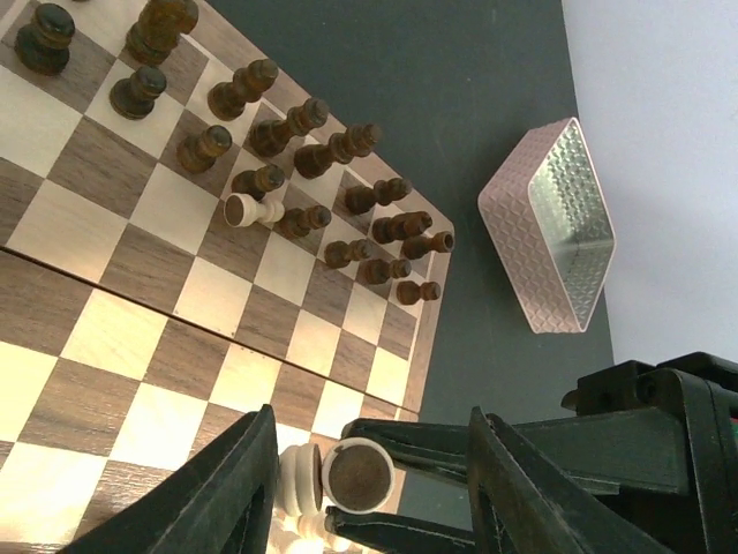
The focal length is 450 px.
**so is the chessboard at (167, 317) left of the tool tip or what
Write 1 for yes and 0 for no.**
1

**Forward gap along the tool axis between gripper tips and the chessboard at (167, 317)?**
3.5 in.

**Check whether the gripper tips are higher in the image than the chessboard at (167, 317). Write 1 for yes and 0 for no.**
0.

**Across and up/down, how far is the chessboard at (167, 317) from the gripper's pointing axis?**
Left: 3.4 in and down: 1.0 in.

